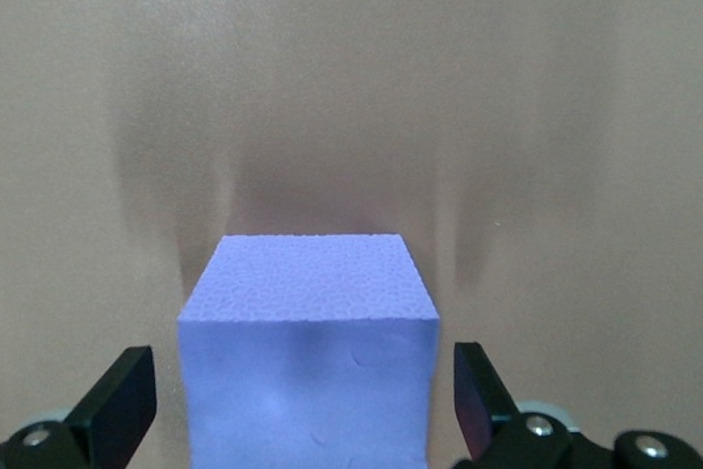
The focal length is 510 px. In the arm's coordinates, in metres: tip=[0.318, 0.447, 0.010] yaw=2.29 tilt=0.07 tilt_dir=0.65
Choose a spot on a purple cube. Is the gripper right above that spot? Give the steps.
Purple cube: at (306, 356)
Where the gripper would land: (304, 352)
Offset right in the image ≈ 0.004 m
Offset up in the image ≈ 0.024 m
Image right, in the arm's axes = (cos(yaw), sin(yaw)) = (cos(2.29), sin(2.29)) = (-0.659, 0.752)
Image up, in the arm's axes = (-sin(yaw), cos(yaw)) = (-0.752, -0.659)
Move = offset right × image right + offset up × image up = 0.004 × (-0.659, 0.752) + 0.024 × (-0.752, -0.659) = (-0.021, -0.013) m
Target = tip + move = (0.318, 0.447) + (-0.021, -0.013) = (0.297, 0.434) m
Distance to move = √((-0.021)² + (-0.013)²) = 0.025 m
Lined up (within 0.02 m)? 0.025 ≥ 0.02, so no
